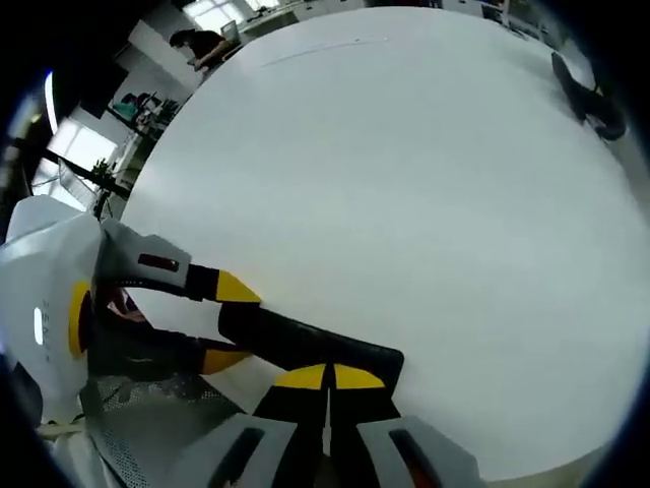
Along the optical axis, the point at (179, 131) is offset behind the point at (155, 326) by 17 cm.
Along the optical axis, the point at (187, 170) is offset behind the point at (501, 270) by 18 cm.
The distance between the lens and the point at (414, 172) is 15 cm.
